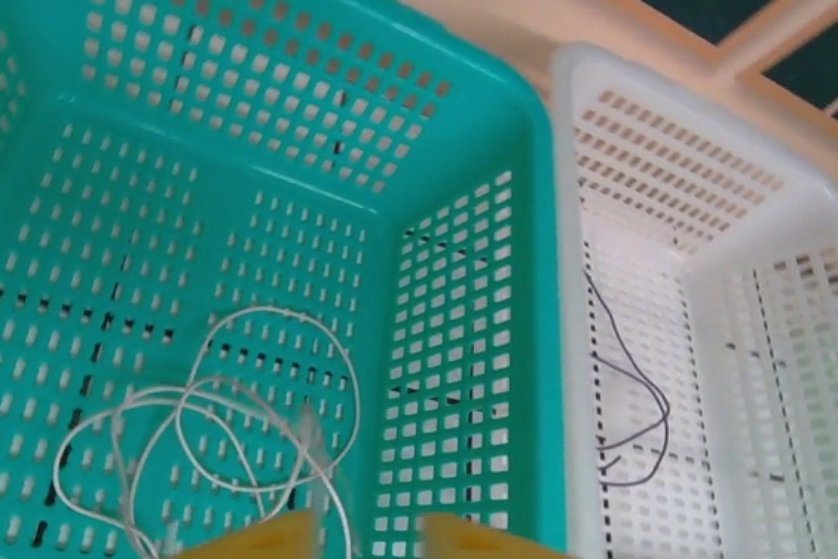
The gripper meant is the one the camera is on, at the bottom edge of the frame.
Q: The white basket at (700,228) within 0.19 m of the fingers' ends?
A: no
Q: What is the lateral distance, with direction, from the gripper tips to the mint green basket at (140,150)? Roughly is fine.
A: In the left-right direction, the mint green basket at (140,150) is displaced from the claw by 0.11 m left.
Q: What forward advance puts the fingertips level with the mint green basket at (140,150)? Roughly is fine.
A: The approach-axis offset between the TCP and the mint green basket at (140,150) is 0.24 m.
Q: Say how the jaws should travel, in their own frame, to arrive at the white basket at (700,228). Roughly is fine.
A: Measured from the fingertips in the tool frame, the white basket at (700,228) lies 0.25 m right, 0.06 m down and 0.35 m forward.
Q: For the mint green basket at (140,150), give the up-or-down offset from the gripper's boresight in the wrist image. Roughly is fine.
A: To line the gripper up with the mint green basket at (140,150) in its own frame, it must move 0.02 m up.
